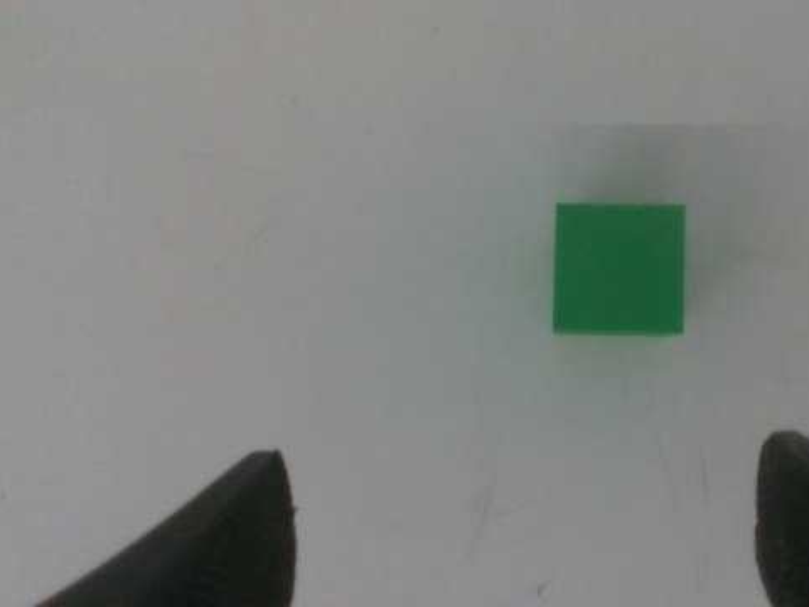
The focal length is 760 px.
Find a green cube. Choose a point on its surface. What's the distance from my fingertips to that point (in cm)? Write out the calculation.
Where the fingertips would meet: at (542, 490), depth ≈ 11.9 cm
Green cube: at (621, 267), depth ≈ 28.4 cm
Ahead = object depth − fingertip depth = 28.4 − 11.9 = 16.5 cm
Right of the fingertips ≈ 3.4 cm
Down from the fingertips ≈ -4.3 cm
Distance = √(ahead² + right² + down²) = √(16.5² + 3.4² + (-4.3)²) = 17.4 cm
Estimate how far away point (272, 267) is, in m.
0.34
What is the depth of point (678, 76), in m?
0.34
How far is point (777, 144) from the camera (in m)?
0.33
